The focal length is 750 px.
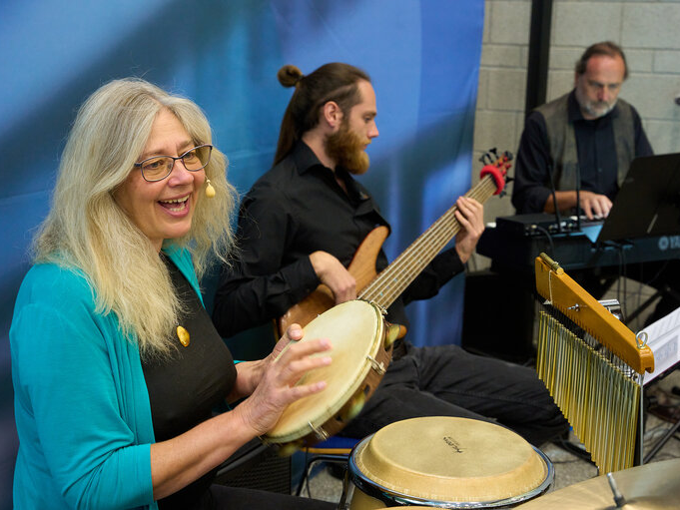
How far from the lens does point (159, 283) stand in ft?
4.67

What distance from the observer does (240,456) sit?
2111mm

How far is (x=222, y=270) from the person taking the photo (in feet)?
7.51

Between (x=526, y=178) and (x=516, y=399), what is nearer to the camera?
(x=516, y=399)

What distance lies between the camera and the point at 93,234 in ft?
4.42

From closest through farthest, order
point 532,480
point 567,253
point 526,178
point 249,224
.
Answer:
point 532,480 < point 249,224 < point 567,253 < point 526,178

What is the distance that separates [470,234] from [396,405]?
77 centimetres

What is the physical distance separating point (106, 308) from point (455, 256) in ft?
5.16

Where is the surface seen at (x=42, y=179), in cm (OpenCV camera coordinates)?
(-70, -18, 175)

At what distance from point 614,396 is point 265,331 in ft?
4.79

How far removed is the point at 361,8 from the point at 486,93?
2.11 metres

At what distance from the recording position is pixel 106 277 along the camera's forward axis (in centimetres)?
131

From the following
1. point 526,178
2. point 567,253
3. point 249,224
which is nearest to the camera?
point 249,224

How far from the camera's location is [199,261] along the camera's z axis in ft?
5.67

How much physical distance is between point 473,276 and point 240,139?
6.46ft

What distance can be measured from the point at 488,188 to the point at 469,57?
0.84 metres

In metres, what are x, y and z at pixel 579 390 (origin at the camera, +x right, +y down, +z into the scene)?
(0.43, 0.25, 1.36)

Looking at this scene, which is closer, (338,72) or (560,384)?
(560,384)

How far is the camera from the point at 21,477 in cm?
136

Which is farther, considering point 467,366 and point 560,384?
point 467,366

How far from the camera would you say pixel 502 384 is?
2.33 m

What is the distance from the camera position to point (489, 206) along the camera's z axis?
4.71 metres

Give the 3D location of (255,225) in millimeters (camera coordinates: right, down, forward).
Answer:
(-254, -90, 2231)
